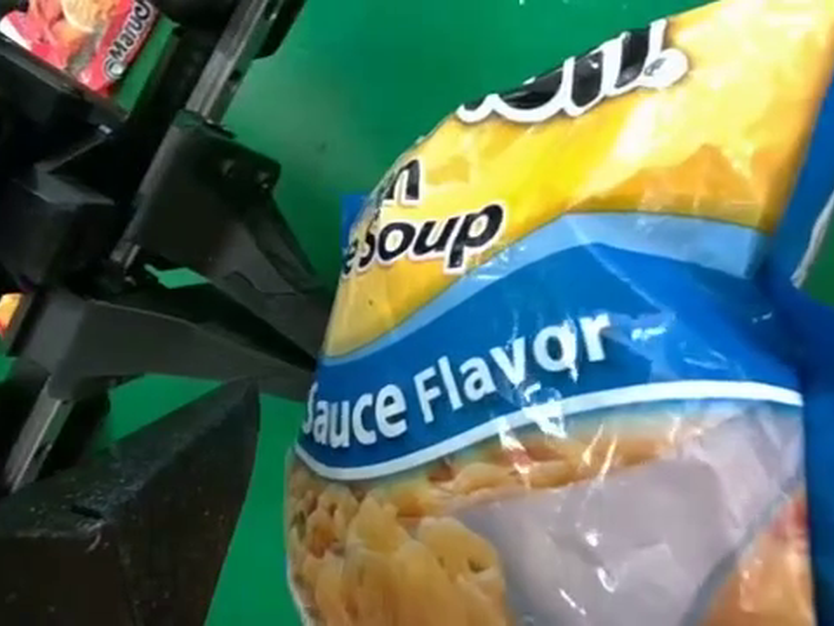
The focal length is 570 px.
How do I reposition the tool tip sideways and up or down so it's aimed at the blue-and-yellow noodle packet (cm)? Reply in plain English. I'd say 1.9 centimetres to the right and 2.4 centimetres up.
